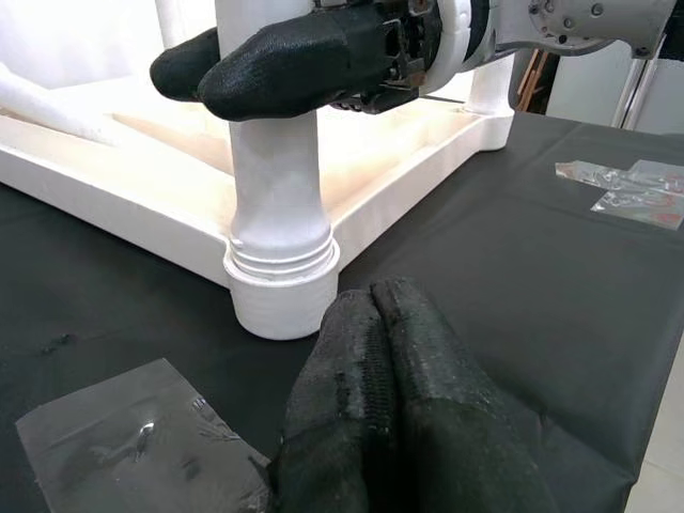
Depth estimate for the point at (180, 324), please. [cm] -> 22.9 cm
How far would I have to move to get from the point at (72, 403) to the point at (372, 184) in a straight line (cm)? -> 20.8 cm
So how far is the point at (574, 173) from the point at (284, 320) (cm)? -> 35.5 cm
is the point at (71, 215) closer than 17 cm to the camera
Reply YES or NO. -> NO
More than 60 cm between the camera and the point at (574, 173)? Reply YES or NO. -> NO
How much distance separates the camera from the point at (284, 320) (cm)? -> 21.2 cm
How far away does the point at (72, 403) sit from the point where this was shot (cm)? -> 18.5 cm
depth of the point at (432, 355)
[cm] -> 6.6 cm
